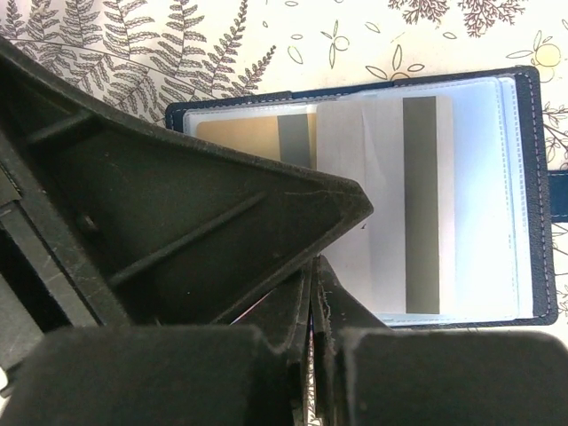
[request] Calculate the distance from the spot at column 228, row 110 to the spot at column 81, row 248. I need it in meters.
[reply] 0.106 m
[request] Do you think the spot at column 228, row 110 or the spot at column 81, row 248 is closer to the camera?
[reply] The spot at column 81, row 248
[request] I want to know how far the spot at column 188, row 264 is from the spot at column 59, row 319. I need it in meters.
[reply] 0.031 m
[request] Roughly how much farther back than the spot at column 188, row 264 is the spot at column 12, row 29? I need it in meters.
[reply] 0.094 m
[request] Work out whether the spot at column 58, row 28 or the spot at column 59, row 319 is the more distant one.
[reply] The spot at column 58, row 28
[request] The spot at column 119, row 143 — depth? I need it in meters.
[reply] 0.104 m
